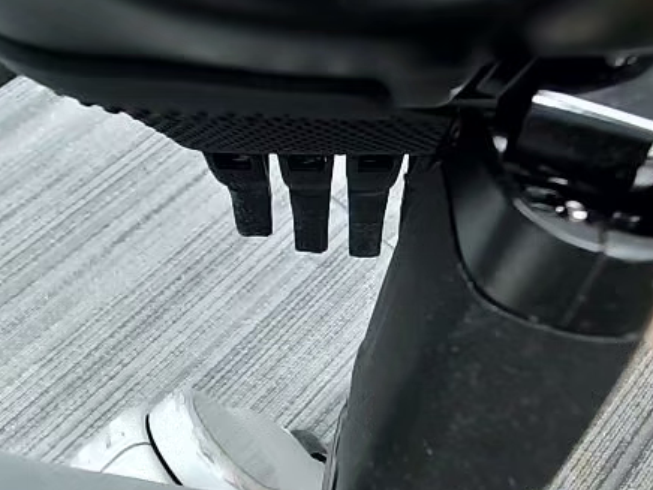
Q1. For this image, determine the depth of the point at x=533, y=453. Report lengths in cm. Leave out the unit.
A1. 7.4

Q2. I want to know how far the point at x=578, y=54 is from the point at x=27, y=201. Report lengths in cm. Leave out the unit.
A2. 69.2

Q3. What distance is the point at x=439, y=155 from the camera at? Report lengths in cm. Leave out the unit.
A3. 7.3

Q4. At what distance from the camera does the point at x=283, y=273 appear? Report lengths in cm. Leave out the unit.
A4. 55.9

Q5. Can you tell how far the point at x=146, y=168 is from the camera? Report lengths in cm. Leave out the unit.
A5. 62.0

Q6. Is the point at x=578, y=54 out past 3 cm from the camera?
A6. Yes

